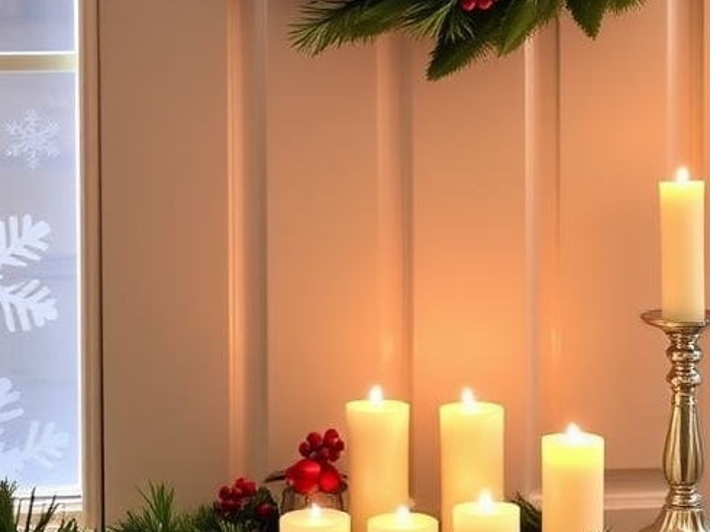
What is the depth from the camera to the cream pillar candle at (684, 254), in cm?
217.8
